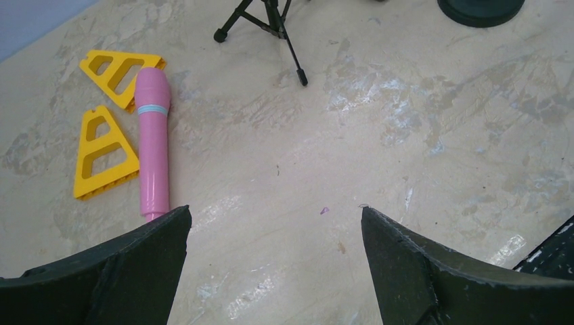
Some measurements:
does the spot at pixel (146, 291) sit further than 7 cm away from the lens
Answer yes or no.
yes
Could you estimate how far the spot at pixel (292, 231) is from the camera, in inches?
Looks like 13.3 in.
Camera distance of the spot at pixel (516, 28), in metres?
Approximately 0.383 m.
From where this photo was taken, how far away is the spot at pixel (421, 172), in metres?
Looks like 0.339 m.
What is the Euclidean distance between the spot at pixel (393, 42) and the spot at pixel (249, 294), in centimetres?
Around 37.4 cm.
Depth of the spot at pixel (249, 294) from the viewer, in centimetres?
It's about 32.1 cm away.
